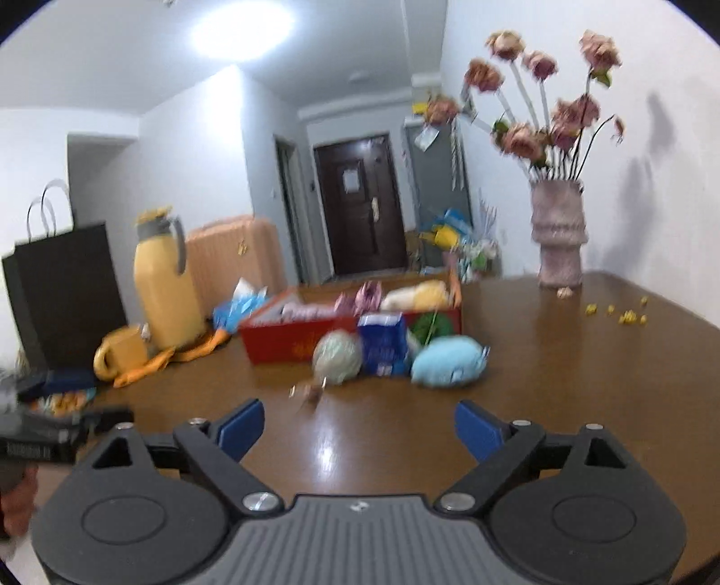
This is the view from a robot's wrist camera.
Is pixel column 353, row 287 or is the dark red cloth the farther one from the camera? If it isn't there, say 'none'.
none
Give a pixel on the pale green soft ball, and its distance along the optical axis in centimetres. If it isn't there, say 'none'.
column 339, row 356, 40.8 cm
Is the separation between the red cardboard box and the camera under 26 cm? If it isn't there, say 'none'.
nope
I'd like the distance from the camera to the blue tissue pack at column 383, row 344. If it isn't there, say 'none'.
39.6 cm
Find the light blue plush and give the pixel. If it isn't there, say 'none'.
column 450, row 367
